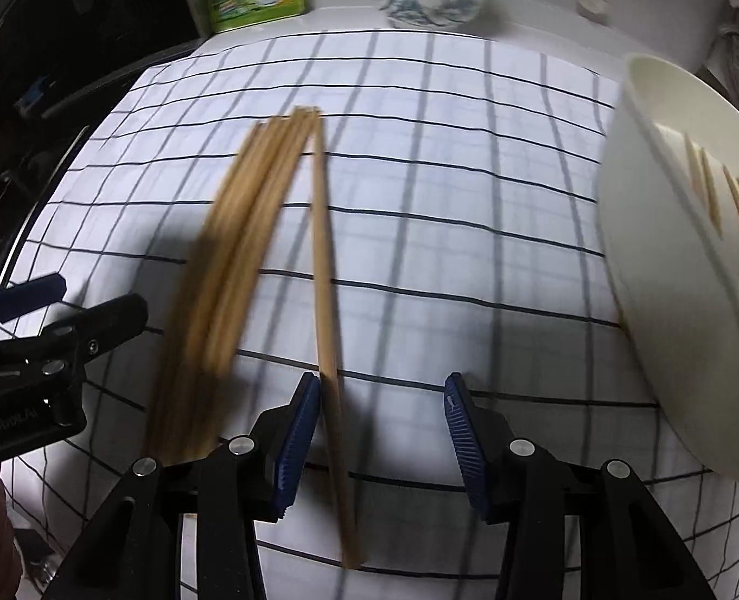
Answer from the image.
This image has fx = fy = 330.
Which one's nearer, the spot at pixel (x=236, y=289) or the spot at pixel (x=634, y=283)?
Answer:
Should be the spot at pixel (x=634, y=283).
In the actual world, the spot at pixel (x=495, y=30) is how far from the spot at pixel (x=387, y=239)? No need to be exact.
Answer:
Looks like 32 centimeters.
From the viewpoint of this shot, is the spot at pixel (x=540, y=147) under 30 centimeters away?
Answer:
yes
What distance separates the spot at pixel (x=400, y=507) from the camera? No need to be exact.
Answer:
That's 11 centimeters.
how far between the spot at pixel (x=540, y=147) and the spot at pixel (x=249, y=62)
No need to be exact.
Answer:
That's roughly 25 centimeters.
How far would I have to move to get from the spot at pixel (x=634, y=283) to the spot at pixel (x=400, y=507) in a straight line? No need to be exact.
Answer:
I'd say 13 centimeters.
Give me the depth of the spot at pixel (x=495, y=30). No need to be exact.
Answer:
Approximately 26 centimeters.
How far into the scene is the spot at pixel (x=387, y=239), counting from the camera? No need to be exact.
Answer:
Looks like 16 centimeters.
